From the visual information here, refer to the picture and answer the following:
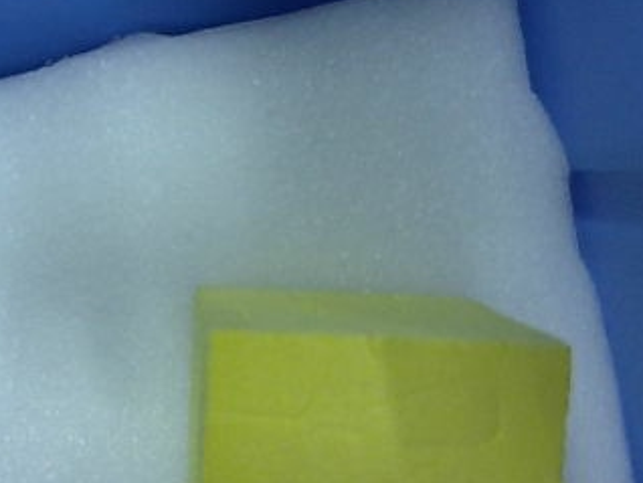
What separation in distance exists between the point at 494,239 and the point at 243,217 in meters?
0.06

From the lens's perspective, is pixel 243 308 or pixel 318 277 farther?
pixel 318 277

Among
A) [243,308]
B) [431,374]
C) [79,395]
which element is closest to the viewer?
[431,374]

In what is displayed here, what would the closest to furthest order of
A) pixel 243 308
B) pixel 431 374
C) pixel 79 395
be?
pixel 431 374, pixel 243 308, pixel 79 395

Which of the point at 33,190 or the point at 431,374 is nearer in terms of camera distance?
the point at 431,374

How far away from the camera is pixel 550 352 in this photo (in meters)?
0.16

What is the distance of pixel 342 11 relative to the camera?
210mm

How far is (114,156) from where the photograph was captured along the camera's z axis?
0.20 m

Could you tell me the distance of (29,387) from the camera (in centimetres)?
20.3

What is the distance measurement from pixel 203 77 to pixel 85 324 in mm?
60

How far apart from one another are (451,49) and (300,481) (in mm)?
105

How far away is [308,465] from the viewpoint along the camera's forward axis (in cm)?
15.5

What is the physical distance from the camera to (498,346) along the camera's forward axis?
157mm

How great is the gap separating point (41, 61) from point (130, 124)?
2.6 cm

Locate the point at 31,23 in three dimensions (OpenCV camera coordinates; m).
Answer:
(-0.061, -0.046, 0.192)

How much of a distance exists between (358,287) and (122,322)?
0.175ft

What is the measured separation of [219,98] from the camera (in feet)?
0.67

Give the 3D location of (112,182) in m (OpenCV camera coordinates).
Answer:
(-0.046, -0.013, 0.203)

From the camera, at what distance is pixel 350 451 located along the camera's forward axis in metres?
0.15

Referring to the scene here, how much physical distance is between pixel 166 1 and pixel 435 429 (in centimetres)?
10.5

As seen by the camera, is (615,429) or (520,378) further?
(615,429)

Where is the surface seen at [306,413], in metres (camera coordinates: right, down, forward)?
(-0.003, 0.028, 0.154)

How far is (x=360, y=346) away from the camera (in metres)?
0.15
